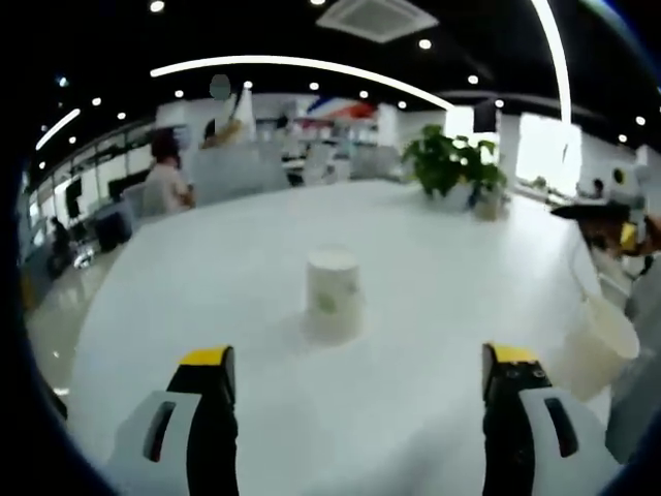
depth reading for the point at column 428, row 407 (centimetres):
14.5
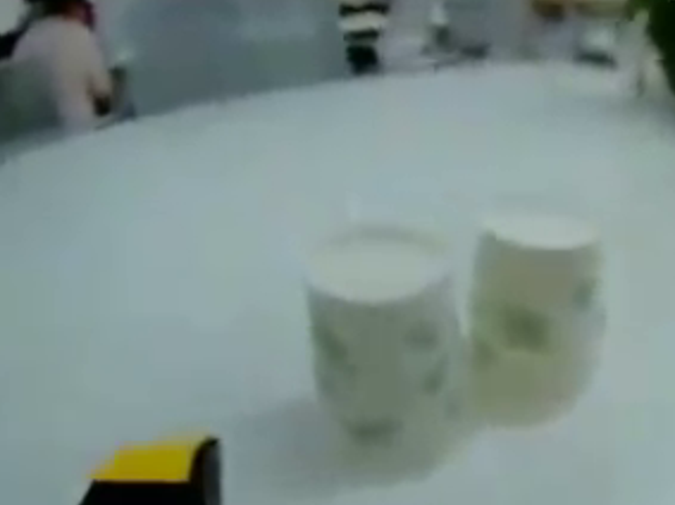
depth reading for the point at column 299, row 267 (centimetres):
35.3
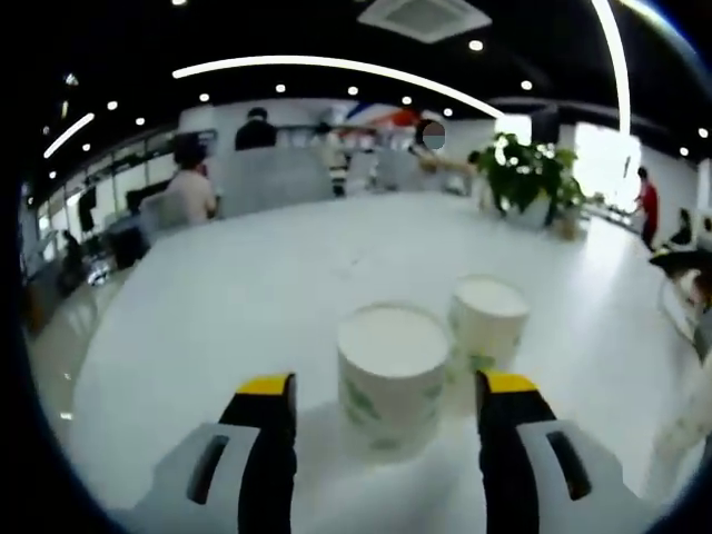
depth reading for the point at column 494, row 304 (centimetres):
12.6
